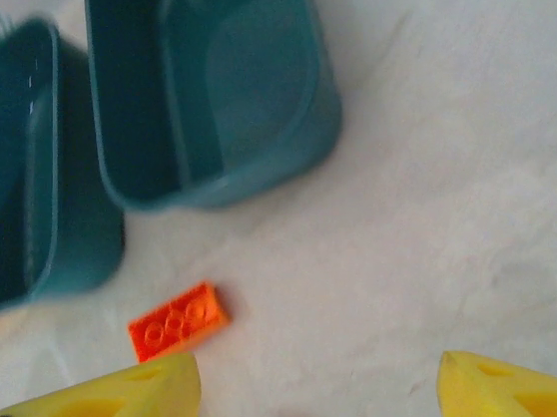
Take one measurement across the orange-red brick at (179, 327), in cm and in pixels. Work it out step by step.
Actual size ≈ 3.6 cm
Endpoints: (165, 302), (191, 348)
Apparent size = √((191 − 165)² + (348 − 302)²) = 53 px
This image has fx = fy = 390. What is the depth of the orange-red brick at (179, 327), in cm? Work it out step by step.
Depth = focal length × actual size ÷ apparent size = 390 × 3.6 ÷ 53 = 26.5 cm
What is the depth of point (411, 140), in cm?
23.1
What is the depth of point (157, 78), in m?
0.322
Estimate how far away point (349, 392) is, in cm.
22.7
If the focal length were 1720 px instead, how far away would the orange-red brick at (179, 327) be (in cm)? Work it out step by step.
Depth = focal length × actual size ÷ apparent size = 1720 × 3.6 ÷ 53 = 116.8 cm
